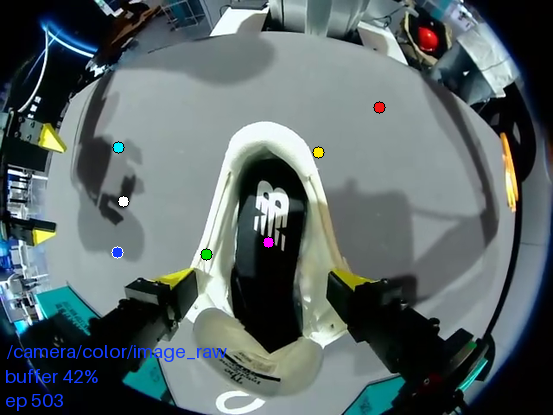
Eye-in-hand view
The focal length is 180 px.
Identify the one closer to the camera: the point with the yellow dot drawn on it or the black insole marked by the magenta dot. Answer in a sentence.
The black insole marked by the magenta dot is the nearer one.
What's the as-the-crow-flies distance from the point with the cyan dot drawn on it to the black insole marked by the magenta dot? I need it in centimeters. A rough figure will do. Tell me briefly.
approx 30 centimeters
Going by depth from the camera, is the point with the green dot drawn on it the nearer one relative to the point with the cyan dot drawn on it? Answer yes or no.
yes
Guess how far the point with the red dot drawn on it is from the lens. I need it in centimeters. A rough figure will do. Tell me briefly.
Depth: 20 centimeters.
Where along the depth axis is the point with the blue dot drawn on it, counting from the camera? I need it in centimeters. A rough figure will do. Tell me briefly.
Somewhere near 21 centimeters.
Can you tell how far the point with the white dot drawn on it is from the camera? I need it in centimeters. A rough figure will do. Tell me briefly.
Maybe 22 centimeters.
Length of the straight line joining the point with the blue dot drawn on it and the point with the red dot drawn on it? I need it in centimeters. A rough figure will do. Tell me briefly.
Estimated: 46 centimeters.
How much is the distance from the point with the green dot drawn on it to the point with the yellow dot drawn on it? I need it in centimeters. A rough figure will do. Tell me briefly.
Approximately 16 centimeters.
